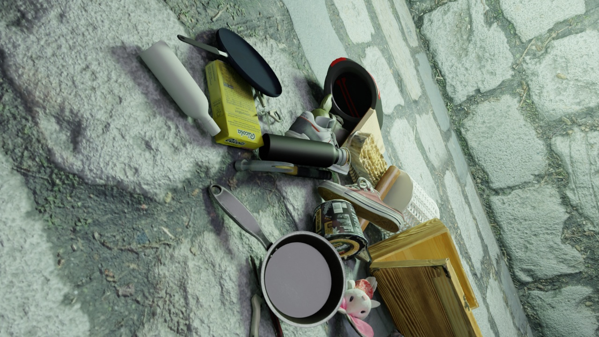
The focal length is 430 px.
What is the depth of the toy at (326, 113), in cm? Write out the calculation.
Edge pixels: (322, 100), (341, 144)
Actual span across the line of sight: about 13.7 cm
Span in pixels = sqrt((341 - 322)^2 + (144 - 100)^2) = 48 px
Distance = focal length * actual span / span in pixels = 430 * 13.7 / 48 = 122.7 cm
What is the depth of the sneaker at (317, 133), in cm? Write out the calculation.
Edge pixels: (291, 125), (348, 171)
Actual span across the line of sight: about 18.8 cm
Span in pixels = sqrt((348 - 291)^2 + (171 - 125)^2) = 73 px
Distance = focal length * actual span / span in pixels = 430 * 18.8 / 73 = 110.7 cm
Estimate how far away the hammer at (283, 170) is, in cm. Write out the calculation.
Edge pixels: (233, 163), (332, 174)
Actual span across the line of sight: about 23.5 cm
Span in pixels = sqrt((332 - 233)^2 + (174 - 163)^2) = 100 px
Distance = focal length * actual span / span in pixels = 430 * 23.5 / 100 = 101.0 cm
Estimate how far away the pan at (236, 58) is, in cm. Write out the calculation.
Edge pixels: (179, 34), (276, 97)
Actual span across the line of sight: about 24.4 cm
Span in pixels = sqrt((276 - 179)^2 + (97 - 34)^2) = 116 px
Distance = focal length * actual span / span in pixels = 430 * 24.4 / 116 = 90.4 cm
